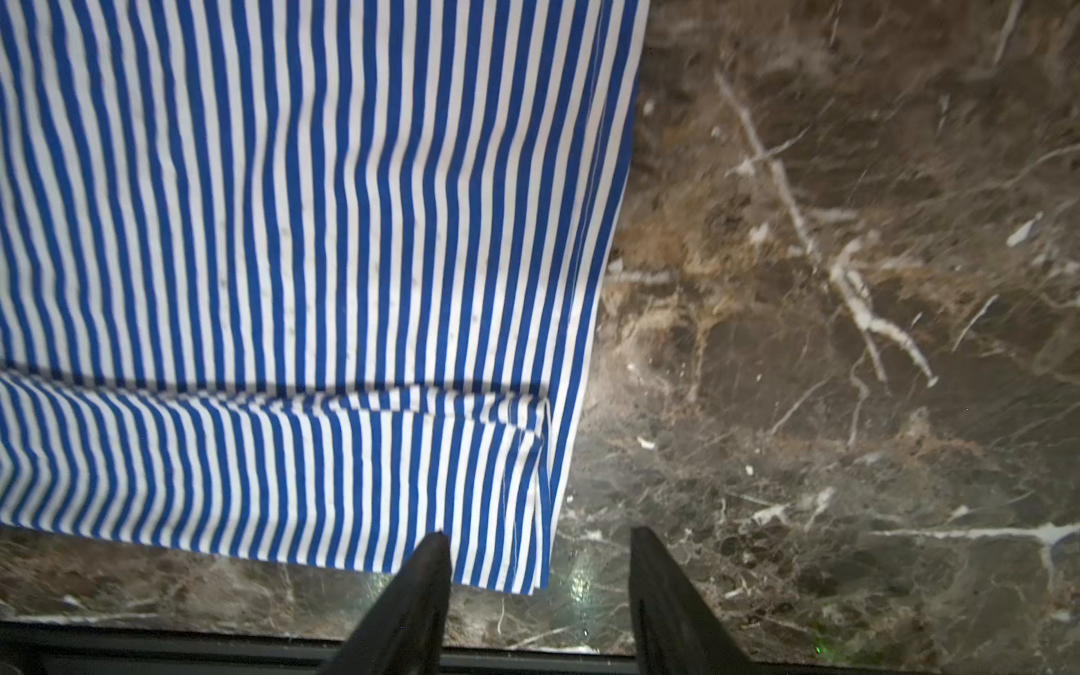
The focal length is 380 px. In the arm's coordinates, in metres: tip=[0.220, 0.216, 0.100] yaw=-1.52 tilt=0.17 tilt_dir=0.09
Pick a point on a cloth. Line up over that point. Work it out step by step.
Cloth: at (313, 195)
Where the gripper would land: (542, 391)
Error right in the image ≈ -0.096 m
Error up in the image ≈ 0.082 m
Image right, in the arm's axes = (cos(yaw), sin(yaw)) = (cos(-1.52), sin(-1.52)) = (0.051, -0.999)
Image up, in the arm's axes = (-sin(yaw), cos(yaw)) = (0.999, 0.051)
Move = error right × image right + error up × image up = -0.096 × (0.051, -0.999) + 0.082 × (0.999, 0.051) = (0.077, 0.100) m
Target = tip + move = (0.220, 0.216) + (0.077, 0.100) = (0.297, 0.316) m
Distance to move = √(0.077² + 0.100²) = 0.126 m
Lined up to begin with (within 0.02 m)? 0.126 ≥ 0.02, so no
